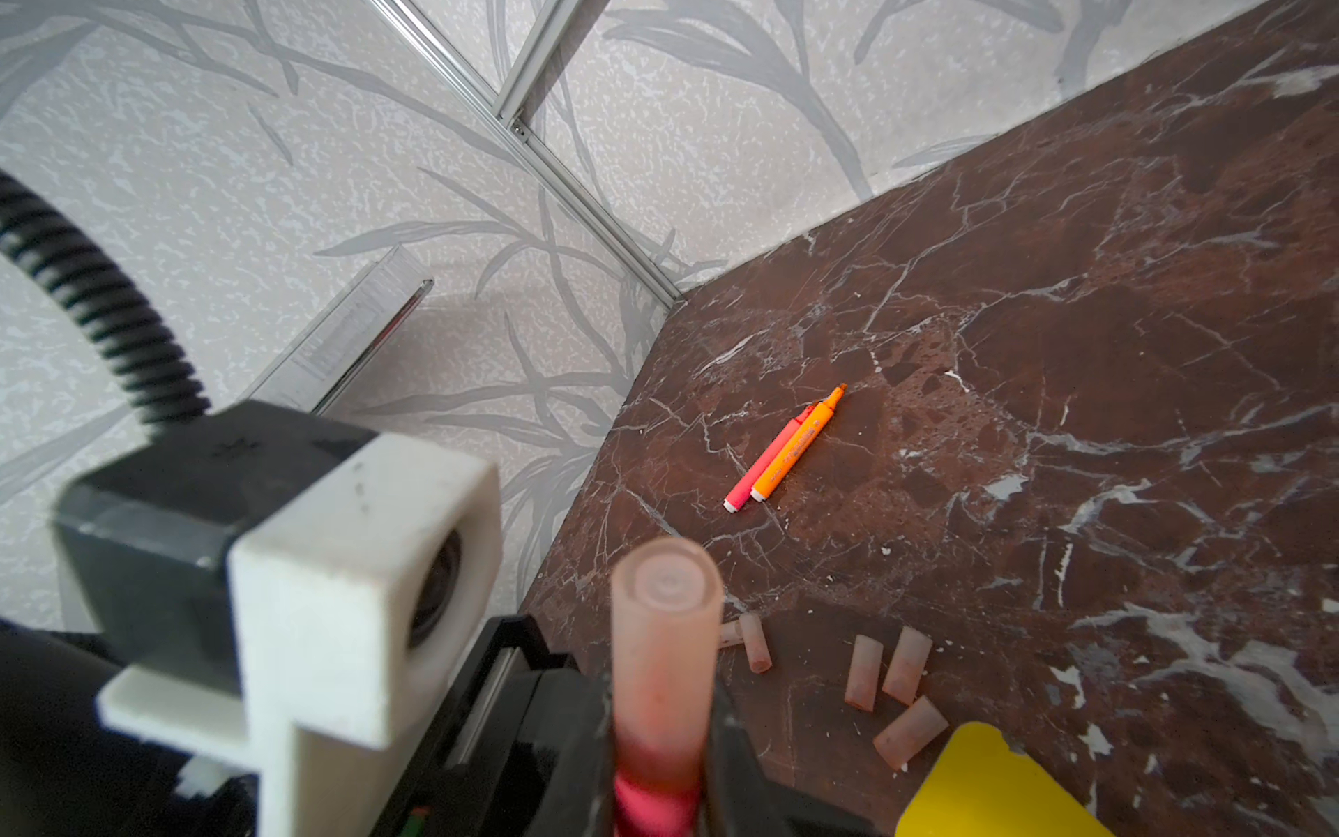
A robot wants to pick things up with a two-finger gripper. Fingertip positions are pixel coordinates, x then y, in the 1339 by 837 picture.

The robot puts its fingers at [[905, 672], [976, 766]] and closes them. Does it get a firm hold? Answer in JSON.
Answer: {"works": false, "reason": "blocked"}

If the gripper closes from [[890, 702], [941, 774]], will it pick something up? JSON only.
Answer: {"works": false, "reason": "blocked"}

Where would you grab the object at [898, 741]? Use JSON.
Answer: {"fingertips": [[856, 785], [974, 683]]}

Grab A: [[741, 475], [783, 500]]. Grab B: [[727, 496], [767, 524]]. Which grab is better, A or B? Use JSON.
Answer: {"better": "A", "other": "off_balance"}

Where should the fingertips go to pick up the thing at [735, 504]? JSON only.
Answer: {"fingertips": [[752, 455], [800, 487]]}

